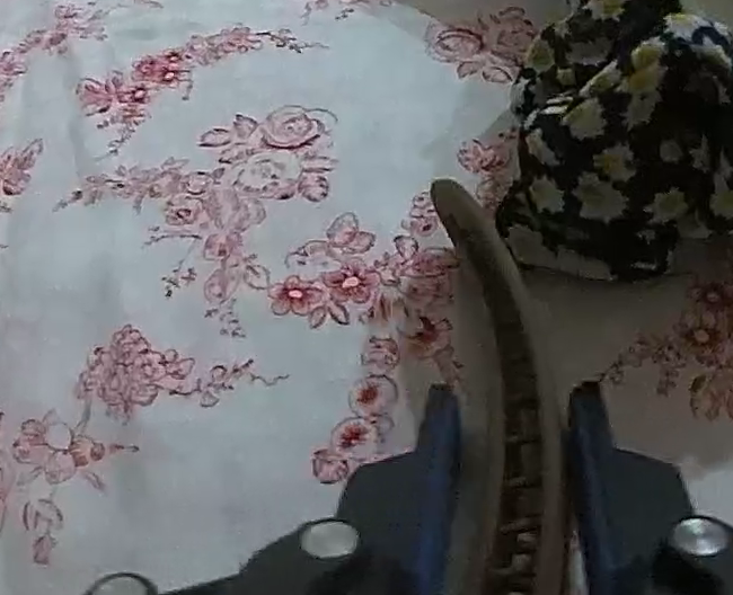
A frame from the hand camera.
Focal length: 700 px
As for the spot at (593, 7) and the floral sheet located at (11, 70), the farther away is the floral sheet located at (11, 70).
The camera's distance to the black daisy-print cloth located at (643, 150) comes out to 115 millimetres.
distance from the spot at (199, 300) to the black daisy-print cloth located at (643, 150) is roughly 98 millimetres
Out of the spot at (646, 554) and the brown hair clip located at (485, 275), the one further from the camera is the brown hair clip located at (485, 275).
